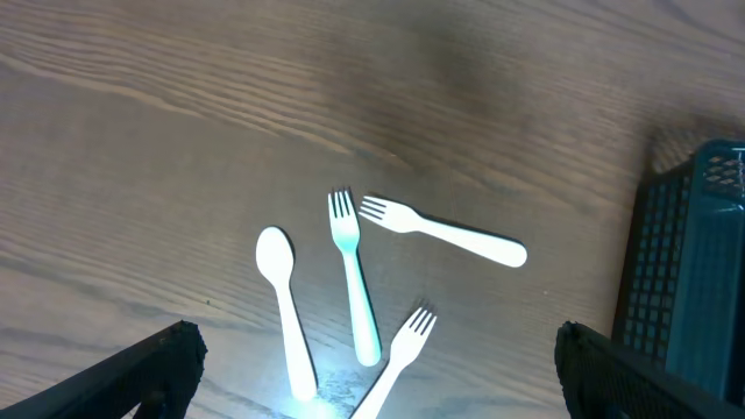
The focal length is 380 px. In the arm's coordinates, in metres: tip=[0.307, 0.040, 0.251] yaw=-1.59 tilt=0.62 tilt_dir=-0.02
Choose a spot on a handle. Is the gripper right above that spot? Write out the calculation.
Handle: at (368, 349)
Where the gripper would land: (374, 290)
Error right in the image ≈ -0.004 m
Error up in the image ≈ -0.053 m
Image right, in the arm's axes = (cos(yaw), sin(yaw)) = (cos(-1.59), sin(-1.59)) = (-0.019, -1.000)
Image up, in the arm's axes = (-sin(yaw), cos(yaw)) = (1.000, -0.019)
Move = error right · image right + error up · image up = -0.004 · (-0.019, -1.000) + (-0.053) · (1.000, -0.019) = (-0.053, 0.005) m
Target = tip + move = (0.307, 0.040) + (-0.053, 0.005) = (0.254, 0.045) m
Distance to move = √((-0.053)² + 0.005²) = 0.053 m
Lined up (within 0.02 m)? 0.053 ≥ 0.02, so no
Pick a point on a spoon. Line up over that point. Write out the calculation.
Spoon: at (275, 261)
Where the gripper would land: (374, 290)
Error right in the image ≈ -0.093 m
Error up in the image ≈ 0.025 m
Image right, in the arm's axes = (cos(yaw), sin(yaw)) = (cos(-1.59), sin(-1.59)) = (-0.019, -1.000)
Image up, in the arm's axes = (-sin(yaw), cos(yaw)) = (1.000, -0.019)
Move = error right · image right + error up · image up = -0.093 · (-0.019, -1.000) + 0.025 · (1.000, -0.019) = (0.027, 0.093) m
Target = tip + move = (0.307, 0.040) + (0.027, 0.093) = (0.334, 0.133) m
Distance to move = √(0.027² + 0.093²) = 0.097 m
Lined up before the move (within 0.02 m)? 0.097 ≥ 0.02, so no
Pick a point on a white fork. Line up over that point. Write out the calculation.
White fork: at (384, 211)
Where the gripper would land: (374, 290)
Error right in the image ≈ 0.010 m
Error up in the image ≈ 0.074 m
Image right, in the arm's axes = (cos(yaw), sin(yaw)) = (cos(-1.59), sin(-1.59)) = (-0.019, -1.000)
Image up, in the arm's axes = (-sin(yaw), cos(yaw)) = (1.000, -0.019)
Move = error right · image right + error up · image up = 0.010 · (-0.019, -1.000) + 0.074 · (1.000, -0.019) = (0.074, -0.011) m
Target = tip + move = (0.307, 0.040) + (0.074, -0.011) = (0.381, 0.029) m
Distance to move = √(0.074² + (-0.011)²) = 0.075 m
Lined up before the move (within 0.02 m)? 0.075 ≥ 0.02, so no
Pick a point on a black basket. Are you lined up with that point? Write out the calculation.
Black basket: at (679, 324)
Where the gripper would land: (374, 290)
Error right in the image ≈ 0.217 m
Error up in the image ≈ -0.018 m
Image right, in the arm's axes = (cos(yaw), sin(yaw)) = (cos(-1.59), sin(-1.59)) = (-0.019, -1.000)
Image up, in the arm's axes = (-sin(yaw), cos(yaw)) = (1.000, -0.019)
Move = error right · image right + error up · image up = 0.217 · (-0.019, -1.000) + (-0.018) · (1.000, -0.019) = (-0.022, -0.217) m
Target = tip + move = (0.307, 0.040) + (-0.022, -0.217) = (0.285, -0.177) m
Distance to move = √((-0.022)² + (-0.217)²) = 0.218 m
Lined up (within 0.02 m)? 0.218 ≥ 0.02, so no
